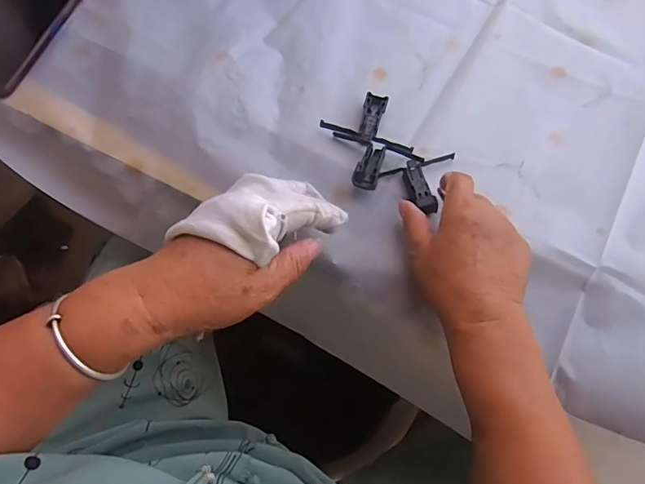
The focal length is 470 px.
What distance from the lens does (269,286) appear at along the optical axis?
0.290 meters

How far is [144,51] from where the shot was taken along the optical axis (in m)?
0.441

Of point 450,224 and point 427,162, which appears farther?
point 427,162

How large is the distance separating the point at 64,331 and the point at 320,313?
0.208m

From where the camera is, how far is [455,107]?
0.441 metres

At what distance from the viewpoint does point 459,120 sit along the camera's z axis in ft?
1.431

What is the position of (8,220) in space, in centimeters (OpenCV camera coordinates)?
(-57.3, -3.8, 86.1)

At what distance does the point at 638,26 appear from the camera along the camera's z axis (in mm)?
479

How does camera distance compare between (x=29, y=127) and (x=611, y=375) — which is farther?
(x=29, y=127)

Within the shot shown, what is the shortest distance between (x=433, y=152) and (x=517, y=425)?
0.237 meters

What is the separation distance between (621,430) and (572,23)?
0.392m

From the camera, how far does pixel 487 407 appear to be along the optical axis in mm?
290

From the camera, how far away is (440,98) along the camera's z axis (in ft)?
1.460

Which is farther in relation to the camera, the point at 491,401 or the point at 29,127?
the point at 29,127

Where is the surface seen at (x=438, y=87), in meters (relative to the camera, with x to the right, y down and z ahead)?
(0.112, -0.148, 0.449)

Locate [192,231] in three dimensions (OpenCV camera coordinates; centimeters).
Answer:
(-7.7, -0.6, 27.8)

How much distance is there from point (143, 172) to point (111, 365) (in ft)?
0.660

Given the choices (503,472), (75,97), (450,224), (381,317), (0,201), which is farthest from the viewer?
(0,201)

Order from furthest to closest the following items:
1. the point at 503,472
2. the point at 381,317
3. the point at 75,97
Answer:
the point at 75,97
the point at 381,317
the point at 503,472

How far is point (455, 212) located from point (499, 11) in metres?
0.281

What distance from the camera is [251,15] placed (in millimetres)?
476

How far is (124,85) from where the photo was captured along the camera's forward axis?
16.73 inches

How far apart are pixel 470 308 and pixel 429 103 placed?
221 millimetres
